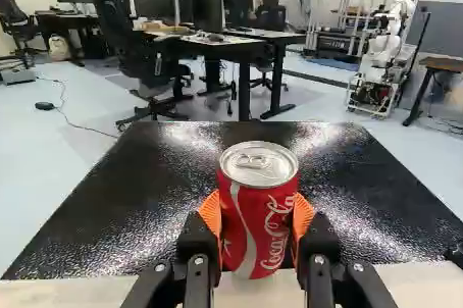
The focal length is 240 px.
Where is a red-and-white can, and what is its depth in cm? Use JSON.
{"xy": [258, 170], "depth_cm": 17.3}
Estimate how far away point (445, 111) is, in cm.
277.4
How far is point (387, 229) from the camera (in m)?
0.27
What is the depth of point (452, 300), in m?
0.20
